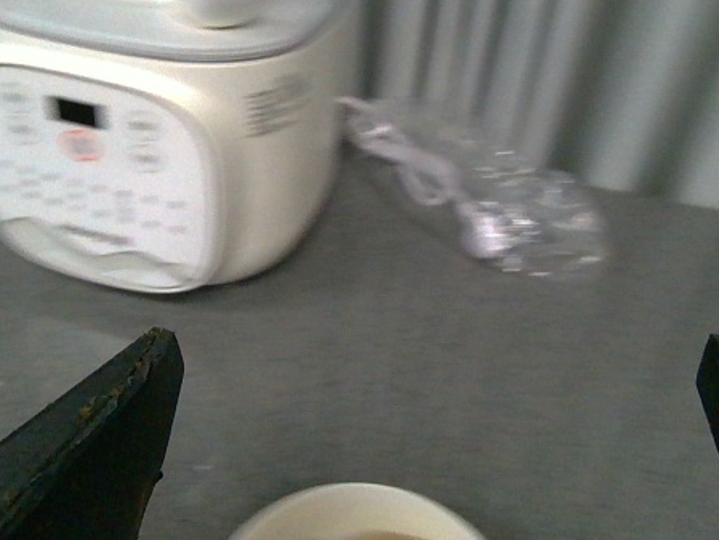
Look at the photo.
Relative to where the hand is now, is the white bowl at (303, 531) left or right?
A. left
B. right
A
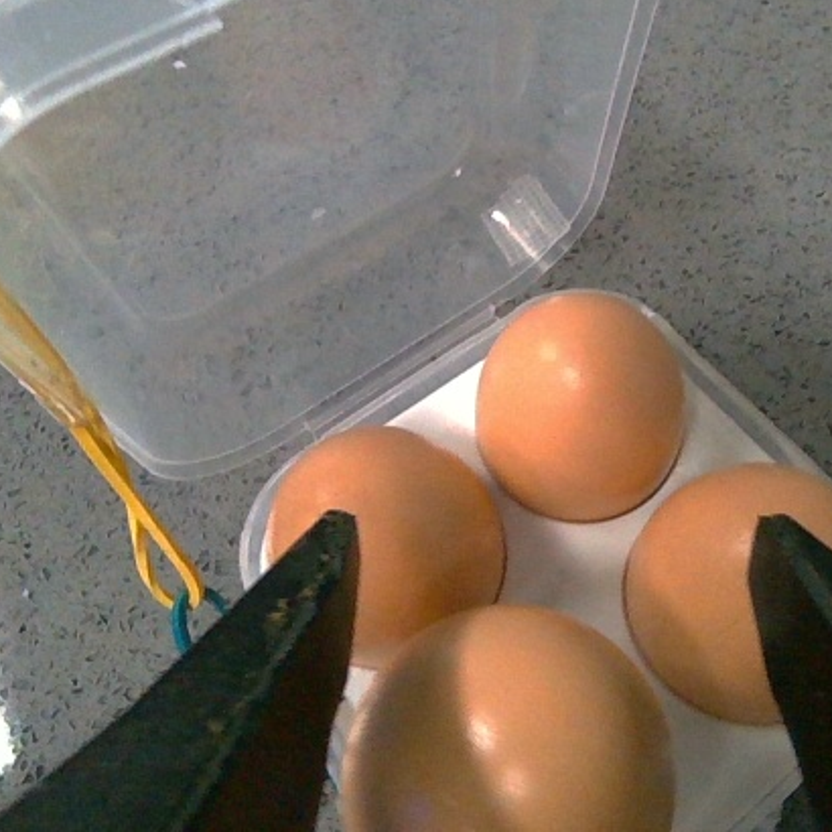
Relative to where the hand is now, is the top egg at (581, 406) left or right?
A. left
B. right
B
